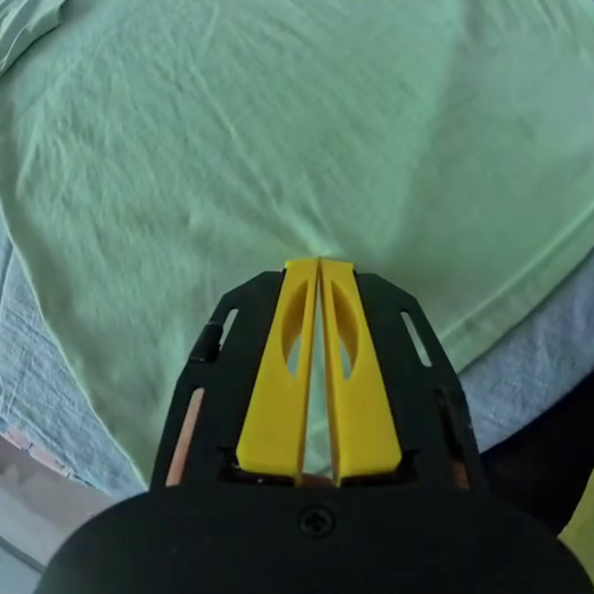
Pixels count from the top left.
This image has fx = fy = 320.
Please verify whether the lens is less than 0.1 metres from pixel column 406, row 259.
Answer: No
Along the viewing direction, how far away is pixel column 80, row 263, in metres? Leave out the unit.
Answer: 0.219
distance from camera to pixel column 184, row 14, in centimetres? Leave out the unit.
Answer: 21.1
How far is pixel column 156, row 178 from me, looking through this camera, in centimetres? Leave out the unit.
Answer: 21.4
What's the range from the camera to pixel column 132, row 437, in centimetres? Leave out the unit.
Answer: 21.3
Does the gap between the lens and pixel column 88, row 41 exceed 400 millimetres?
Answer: No
